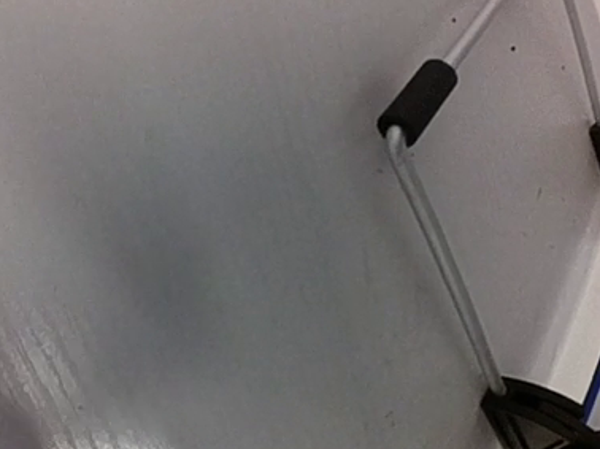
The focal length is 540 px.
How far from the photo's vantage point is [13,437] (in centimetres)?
7.6

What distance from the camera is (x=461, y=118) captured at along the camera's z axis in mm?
163

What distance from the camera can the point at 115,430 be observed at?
0.088 m

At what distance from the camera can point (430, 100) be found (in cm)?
13.1

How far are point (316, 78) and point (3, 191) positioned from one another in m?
0.074

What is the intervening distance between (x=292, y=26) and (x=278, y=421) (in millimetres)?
89

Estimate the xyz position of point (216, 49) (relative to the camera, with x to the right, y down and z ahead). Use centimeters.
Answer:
(-1.7, -3.6, 10.6)

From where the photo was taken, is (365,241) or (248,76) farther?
(365,241)

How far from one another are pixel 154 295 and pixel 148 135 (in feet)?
0.096

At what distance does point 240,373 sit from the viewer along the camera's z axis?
0.350ft

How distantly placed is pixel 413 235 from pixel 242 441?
71mm

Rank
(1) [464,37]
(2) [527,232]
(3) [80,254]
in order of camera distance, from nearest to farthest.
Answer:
(3) [80,254], (1) [464,37], (2) [527,232]

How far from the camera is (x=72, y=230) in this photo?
8.6cm

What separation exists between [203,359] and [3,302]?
0.040 metres

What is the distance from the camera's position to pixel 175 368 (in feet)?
0.319

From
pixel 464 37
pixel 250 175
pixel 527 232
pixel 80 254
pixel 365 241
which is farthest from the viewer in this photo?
pixel 527 232

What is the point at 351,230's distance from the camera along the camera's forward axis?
0.129 m

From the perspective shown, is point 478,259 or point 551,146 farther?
point 551,146

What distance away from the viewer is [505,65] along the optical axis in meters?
0.185

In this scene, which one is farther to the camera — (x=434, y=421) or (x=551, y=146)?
(x=551, y=146)

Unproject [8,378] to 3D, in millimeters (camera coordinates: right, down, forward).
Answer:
(-48, 25, 77)

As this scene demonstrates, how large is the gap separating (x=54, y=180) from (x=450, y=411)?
13.0 cm

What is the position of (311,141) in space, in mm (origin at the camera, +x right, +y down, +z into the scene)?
(3, -19, 121)
